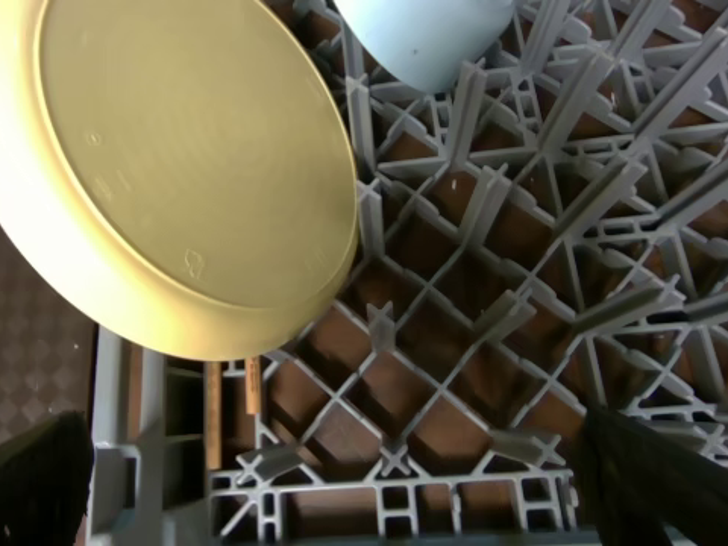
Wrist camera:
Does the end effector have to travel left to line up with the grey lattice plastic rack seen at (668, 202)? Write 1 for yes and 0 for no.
0
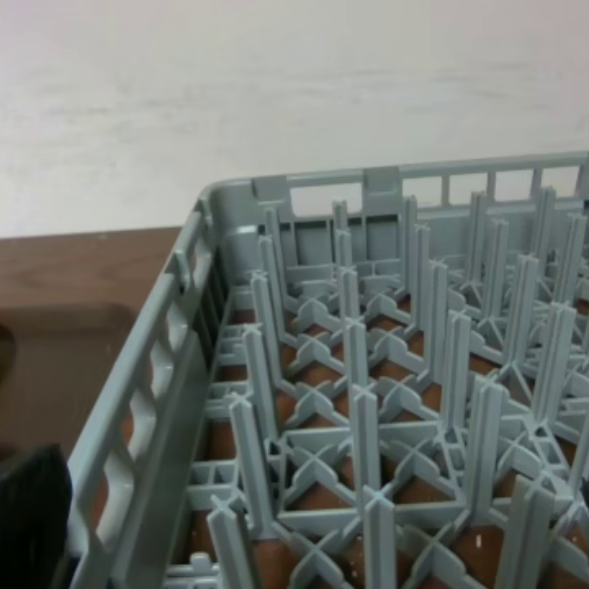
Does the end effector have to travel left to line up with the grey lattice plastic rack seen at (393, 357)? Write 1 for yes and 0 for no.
0
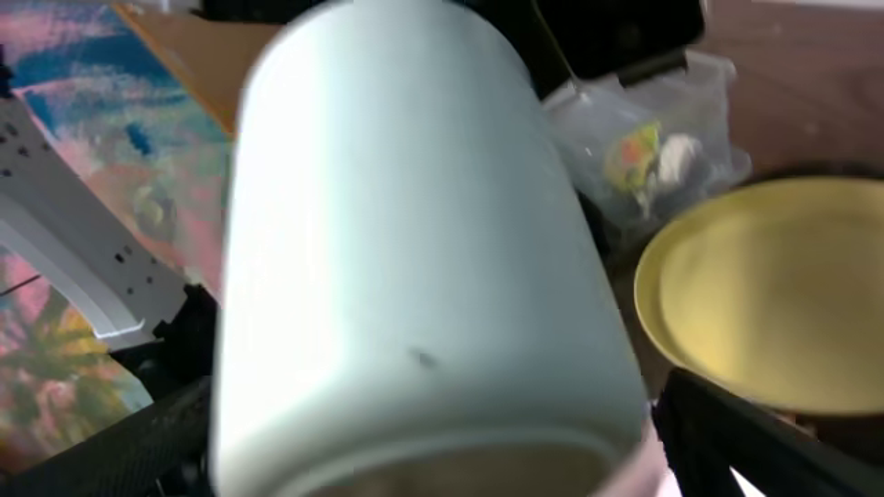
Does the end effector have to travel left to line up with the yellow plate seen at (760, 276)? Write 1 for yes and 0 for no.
0
